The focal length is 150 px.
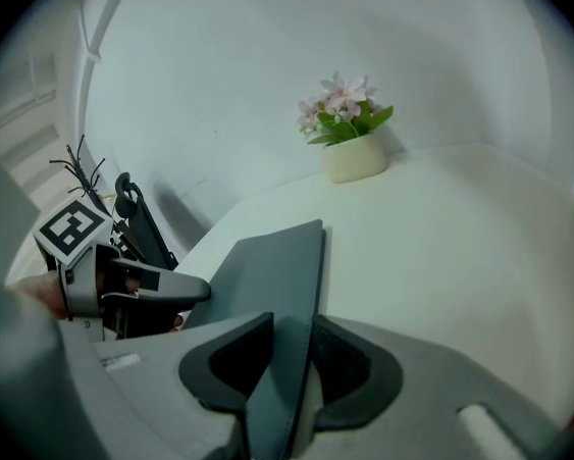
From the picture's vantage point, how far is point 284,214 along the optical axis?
29.3cm

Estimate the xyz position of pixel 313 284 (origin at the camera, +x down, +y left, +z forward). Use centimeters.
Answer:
(4.7, -2.3, 12.9)

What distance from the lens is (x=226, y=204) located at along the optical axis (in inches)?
24.97

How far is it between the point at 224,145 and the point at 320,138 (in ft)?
1.16

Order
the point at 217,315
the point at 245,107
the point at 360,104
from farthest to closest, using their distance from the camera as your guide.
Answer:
the point at 245,107 > the point at 360,104 > the point at 217,315

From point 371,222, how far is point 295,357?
0.522 ft

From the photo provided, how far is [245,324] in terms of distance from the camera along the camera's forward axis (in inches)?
3.31

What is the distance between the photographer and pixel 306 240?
0.17 m

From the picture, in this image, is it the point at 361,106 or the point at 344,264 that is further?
the point at 361,106

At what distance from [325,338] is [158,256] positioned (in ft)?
2.66

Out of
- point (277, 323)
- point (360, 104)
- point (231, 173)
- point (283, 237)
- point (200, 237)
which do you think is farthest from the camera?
point (200, 237)

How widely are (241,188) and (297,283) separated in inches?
19.78

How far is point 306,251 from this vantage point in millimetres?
155

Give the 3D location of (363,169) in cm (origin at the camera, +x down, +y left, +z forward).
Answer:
(-11.6, -14.4, 26.4)

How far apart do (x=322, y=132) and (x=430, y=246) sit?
0.902 ft

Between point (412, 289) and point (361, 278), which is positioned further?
point (361, 278)

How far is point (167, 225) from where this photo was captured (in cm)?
96.1

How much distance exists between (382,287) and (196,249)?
0.42m

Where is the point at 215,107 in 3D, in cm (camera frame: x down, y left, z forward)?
(-38.8, 22.9, 39.7)

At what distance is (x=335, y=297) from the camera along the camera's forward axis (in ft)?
0.38

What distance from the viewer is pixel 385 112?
189 mm

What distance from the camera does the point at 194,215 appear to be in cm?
76.7
